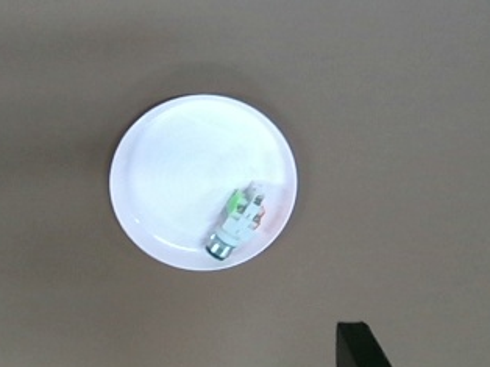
Width-wise, the white plate @ (200, 147) comes in at 19 cm.
